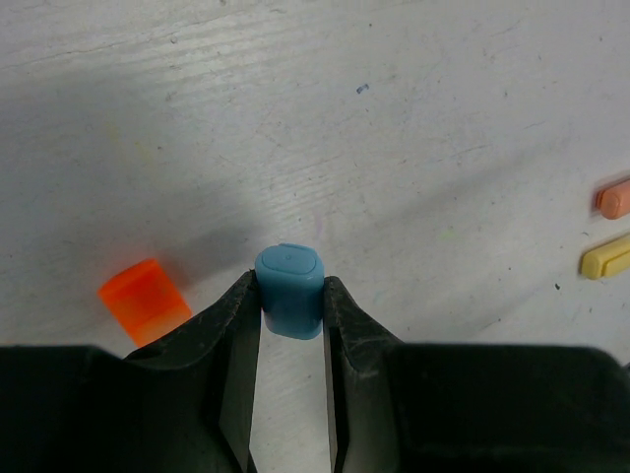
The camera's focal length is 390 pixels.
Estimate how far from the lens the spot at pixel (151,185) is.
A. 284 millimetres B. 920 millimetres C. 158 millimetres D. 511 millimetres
C. 158 millimetres
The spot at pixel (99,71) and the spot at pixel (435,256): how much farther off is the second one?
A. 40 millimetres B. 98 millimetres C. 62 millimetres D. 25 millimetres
B. 98 millimetres
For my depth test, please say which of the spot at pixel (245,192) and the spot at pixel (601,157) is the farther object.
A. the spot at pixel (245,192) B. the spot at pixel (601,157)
B. the spot at pixel (601,157)
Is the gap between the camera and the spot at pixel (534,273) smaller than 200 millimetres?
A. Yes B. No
B. No
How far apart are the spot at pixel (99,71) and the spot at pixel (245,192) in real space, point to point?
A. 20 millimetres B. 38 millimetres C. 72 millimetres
C. 72 millimetres
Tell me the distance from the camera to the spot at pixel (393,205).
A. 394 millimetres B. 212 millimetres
B. 212 millimetres
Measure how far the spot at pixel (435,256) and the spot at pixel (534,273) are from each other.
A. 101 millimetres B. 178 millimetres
A. 101 millimetres
